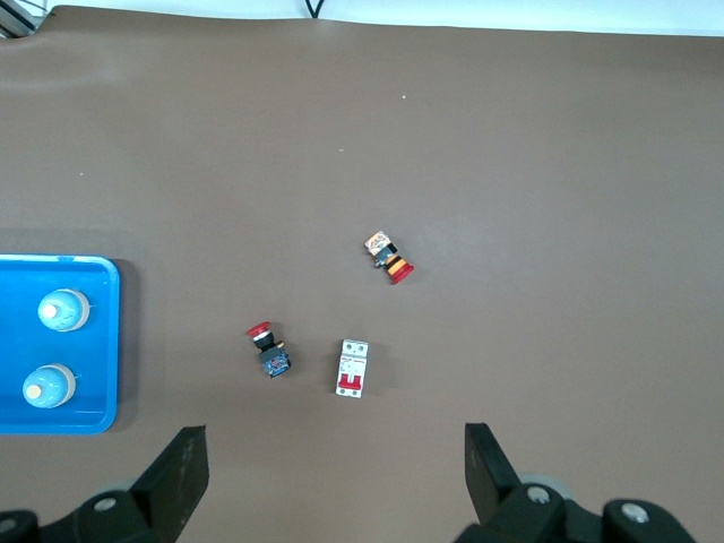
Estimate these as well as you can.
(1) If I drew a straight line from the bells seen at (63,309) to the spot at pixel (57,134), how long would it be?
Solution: 27.5 cm
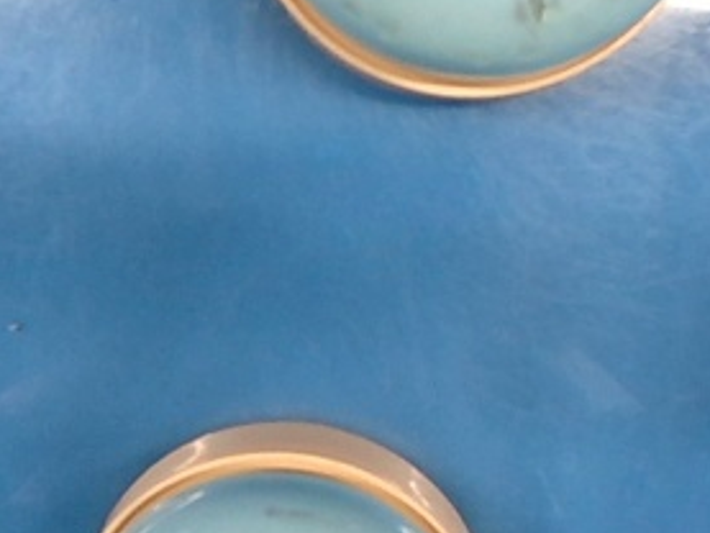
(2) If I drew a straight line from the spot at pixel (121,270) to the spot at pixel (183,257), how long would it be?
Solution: 1.0 cm
